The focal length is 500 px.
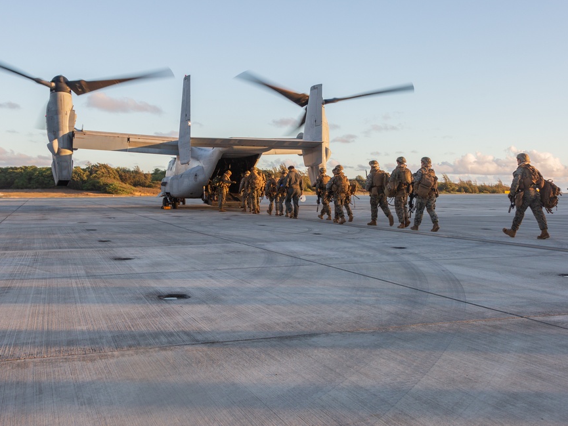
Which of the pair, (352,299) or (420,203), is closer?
(352,299)

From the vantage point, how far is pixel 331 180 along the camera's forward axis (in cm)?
1393

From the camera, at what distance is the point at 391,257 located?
7.46m

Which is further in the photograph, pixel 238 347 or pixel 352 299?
pixel 352 299

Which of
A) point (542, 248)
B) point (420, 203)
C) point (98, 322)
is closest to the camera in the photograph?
point (98, 322)

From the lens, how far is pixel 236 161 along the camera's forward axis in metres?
20.9

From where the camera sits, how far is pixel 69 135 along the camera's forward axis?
17080 millimetres

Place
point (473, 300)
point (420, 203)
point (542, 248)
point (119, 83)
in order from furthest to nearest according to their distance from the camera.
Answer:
point (119, 83) → point (420, 203) → point (542, 248) → point (473, 300)

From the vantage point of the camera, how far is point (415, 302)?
452cm

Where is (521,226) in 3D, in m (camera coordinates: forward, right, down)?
(13.04, 6.26, 0.36)

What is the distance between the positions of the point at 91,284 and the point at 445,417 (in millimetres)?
4225

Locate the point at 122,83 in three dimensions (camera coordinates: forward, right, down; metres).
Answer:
(18.11, -5.87, -4.70)

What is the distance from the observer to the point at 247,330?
3.70 metres

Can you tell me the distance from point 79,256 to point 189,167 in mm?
12741

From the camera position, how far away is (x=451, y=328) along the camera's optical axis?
3710 millimetres

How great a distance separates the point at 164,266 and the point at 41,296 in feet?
6.32

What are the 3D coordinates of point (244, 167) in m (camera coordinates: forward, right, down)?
(20.91, -1.65, -1.93)

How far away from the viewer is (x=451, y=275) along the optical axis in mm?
5921

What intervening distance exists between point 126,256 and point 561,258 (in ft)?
21.4

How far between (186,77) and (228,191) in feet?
17.8

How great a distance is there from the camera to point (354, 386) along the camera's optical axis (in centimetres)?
267

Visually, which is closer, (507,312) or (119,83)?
(507,312)

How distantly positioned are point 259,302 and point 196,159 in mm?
15870
